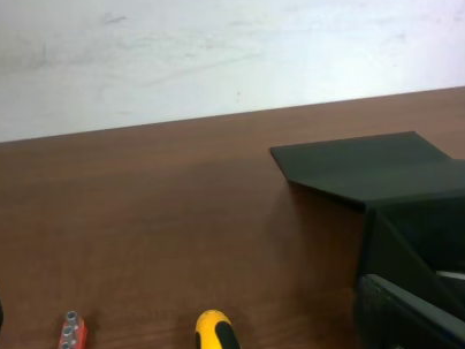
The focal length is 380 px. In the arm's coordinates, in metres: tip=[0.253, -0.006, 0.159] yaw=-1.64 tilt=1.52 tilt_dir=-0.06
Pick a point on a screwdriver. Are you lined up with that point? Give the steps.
Screwdriver: at (218, 343)
Going straight down, the gripper lands: below the image
Error right in the image ≈ 0.012 m
Error up in the image ≈ 0.086 m
Image right, in the arm's axes = (cos(yaw), sin(yaw)) = (cos(-1.64), sin(-1.64)) = (-0.069, -0.998)
Image up, in the arm's axes = (-sin(yaw), cos(yaw)) = (0.998, -0.069)
Move = error right × image right + error up × image up = 0.012 × (-0.069, -0.998) + 0.086 × (0.998, -0.069) = (0.085, -0.018) m
Goal = tip + move = (0.253, -0.006) + (0.085, -0.018) = (0.338, -0.024) m
Distance to move = √(0.085² + (-0.018)²) = 0.087 m
Lined up (within 0.02 m)? 0.087 ≥ 0.02, so no
